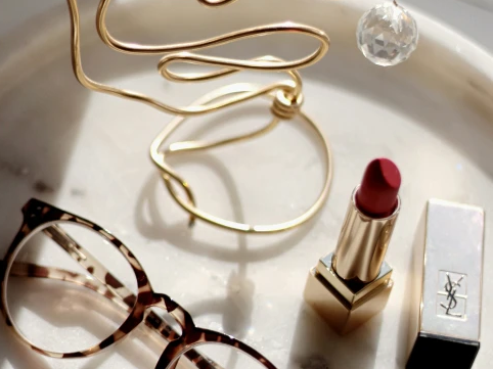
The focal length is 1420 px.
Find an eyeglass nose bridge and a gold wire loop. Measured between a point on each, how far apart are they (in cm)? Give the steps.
Eyeglass nose bridge: pixel (175, 313), depth ≈ 47.5 cm
Gold wire loop: pixel (198, 145), depth ≈ 52.4 cm
Difference across the image ≈ 5.9 cm
Depth difference = 52.4 − 47.5 = 4.9 cm
Straight-line distance = √(difference across the image² + depth difference²) = √(5.9² + 4.9²) = 7.7 cm
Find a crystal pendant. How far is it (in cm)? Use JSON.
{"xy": [387, 35], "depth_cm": 43.8}
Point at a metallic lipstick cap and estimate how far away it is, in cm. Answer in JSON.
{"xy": [449, 291], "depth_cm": 47.0}
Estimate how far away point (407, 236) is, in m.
0.509
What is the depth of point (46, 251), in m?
0.498
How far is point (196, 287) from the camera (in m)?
0.497
